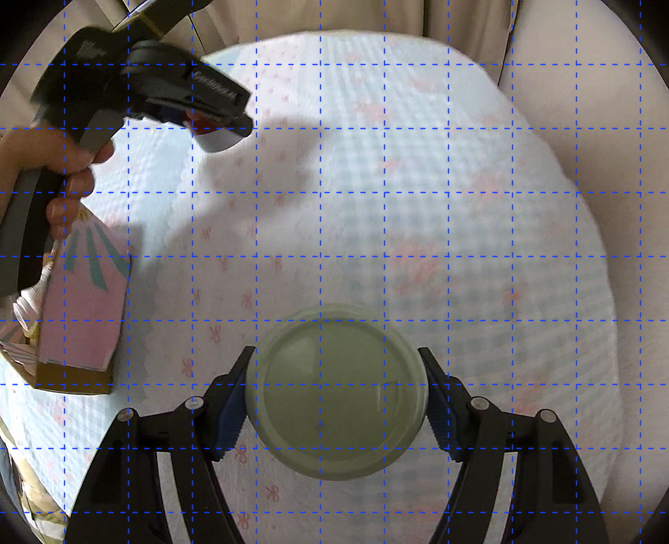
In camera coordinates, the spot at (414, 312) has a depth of 0.171 meters.
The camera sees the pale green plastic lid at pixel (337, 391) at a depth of 0.084 meters.
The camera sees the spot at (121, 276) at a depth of 0.191 meters.
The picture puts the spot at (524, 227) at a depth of 0.185 meters.
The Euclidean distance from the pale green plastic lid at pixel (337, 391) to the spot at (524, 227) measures 0.223 meters.
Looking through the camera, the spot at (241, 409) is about 0.083 meters away.
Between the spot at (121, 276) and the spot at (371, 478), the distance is 0.281 meters.
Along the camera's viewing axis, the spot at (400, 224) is 0.194 meters out.
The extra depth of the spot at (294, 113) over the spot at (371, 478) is 0.119 meters.
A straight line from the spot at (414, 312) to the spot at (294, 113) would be 0.258 meters long.
